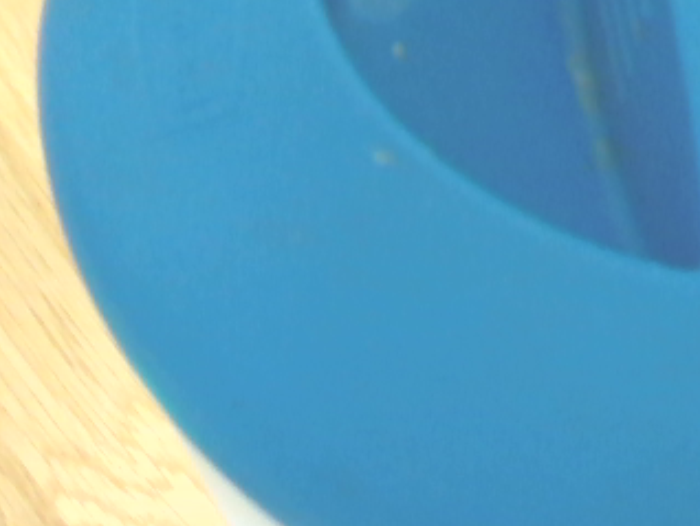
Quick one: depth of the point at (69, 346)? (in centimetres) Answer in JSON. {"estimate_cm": 34.1}
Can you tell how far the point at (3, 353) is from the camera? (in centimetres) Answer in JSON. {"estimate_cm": 34.1}
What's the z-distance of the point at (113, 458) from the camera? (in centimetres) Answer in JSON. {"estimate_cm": 34.5}
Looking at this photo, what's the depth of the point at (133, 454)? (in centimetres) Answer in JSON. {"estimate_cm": 34.6}
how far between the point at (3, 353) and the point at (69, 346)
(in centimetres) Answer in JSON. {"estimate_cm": 1.6}
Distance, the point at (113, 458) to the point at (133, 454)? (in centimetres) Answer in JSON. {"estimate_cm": 0.5}
